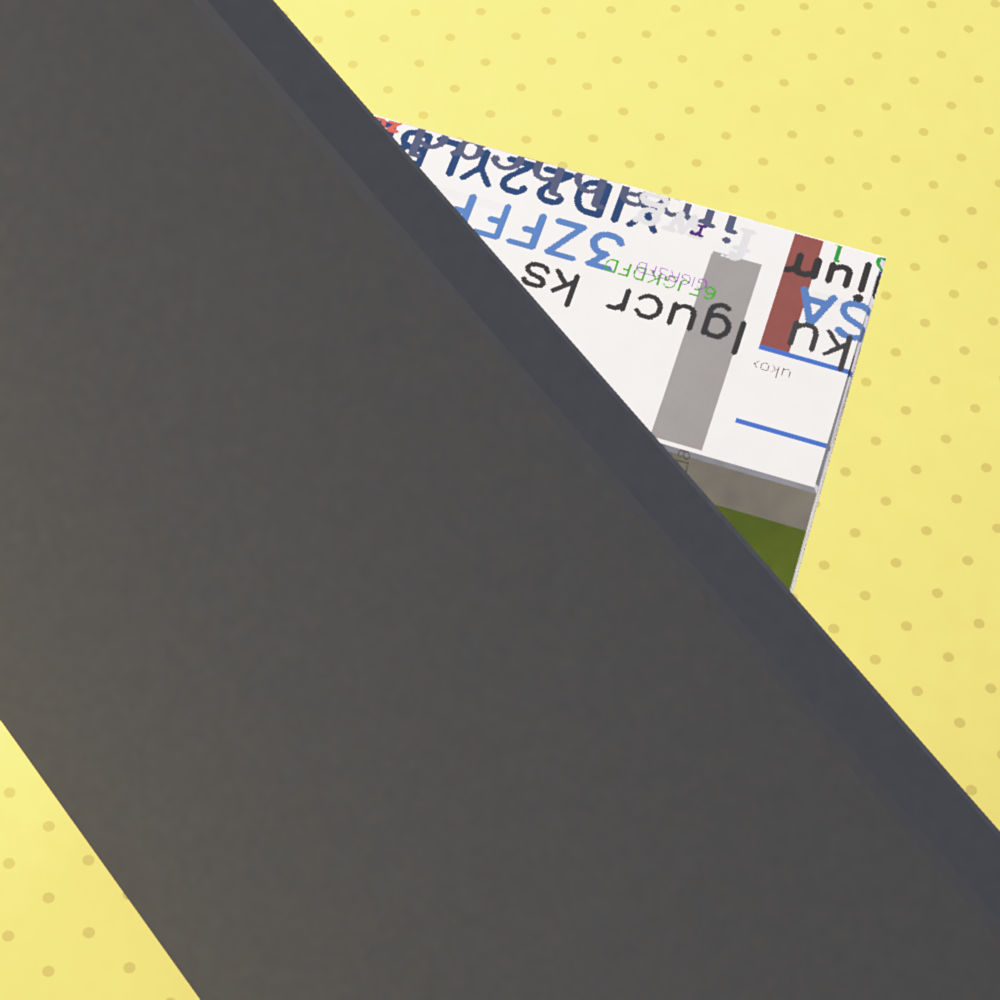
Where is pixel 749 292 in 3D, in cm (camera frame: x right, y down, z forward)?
(5.0, -4.2, 62.3)

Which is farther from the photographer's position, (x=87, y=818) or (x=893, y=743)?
(x=87, y=818)

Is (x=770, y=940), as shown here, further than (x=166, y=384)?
No

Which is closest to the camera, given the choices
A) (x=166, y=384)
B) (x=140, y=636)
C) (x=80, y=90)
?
(x=80, y=90)

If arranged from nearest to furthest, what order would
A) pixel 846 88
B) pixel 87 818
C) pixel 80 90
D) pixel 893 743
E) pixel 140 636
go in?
pixel 893 743 < pixel 80 90 < pixel 140 636 < pixel 87 818 < pixel 846 88

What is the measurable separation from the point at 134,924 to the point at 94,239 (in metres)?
0.357

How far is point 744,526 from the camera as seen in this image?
0.616m

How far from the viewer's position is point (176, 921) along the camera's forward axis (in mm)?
613

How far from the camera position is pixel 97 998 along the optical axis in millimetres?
756

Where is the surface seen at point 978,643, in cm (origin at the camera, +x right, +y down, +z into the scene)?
(12.7, 3.8, 82.5)

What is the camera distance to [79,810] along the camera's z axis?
0.638 metres

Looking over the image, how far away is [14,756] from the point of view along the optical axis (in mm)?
789

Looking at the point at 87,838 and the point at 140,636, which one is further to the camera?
the point at 87,838

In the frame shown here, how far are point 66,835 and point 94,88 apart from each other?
399mm

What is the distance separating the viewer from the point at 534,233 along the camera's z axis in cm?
62.8

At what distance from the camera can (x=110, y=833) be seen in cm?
62.4

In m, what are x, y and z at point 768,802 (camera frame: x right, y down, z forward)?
(0.029, 0.033, 0.337)

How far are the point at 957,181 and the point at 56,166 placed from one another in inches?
20.12

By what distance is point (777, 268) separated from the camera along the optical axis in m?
0.627

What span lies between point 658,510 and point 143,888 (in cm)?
31.7

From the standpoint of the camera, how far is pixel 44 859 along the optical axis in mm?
775

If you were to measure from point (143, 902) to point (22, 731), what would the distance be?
46 mm

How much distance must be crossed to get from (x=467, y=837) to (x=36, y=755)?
9.26 inches
